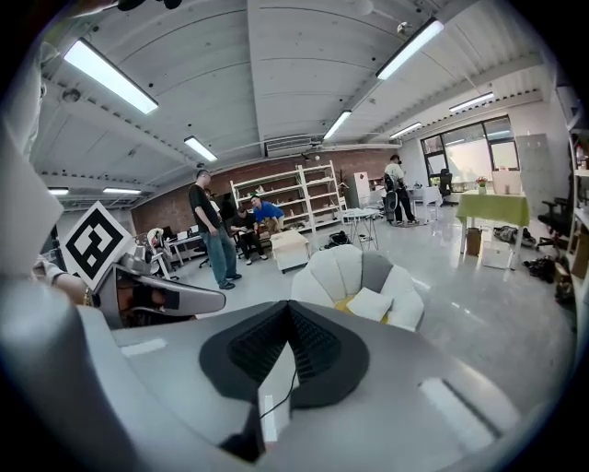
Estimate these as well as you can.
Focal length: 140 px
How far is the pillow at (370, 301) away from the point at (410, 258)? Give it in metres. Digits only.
1.35

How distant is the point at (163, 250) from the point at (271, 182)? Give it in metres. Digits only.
3.38

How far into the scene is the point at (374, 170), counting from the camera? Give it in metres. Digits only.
4.66

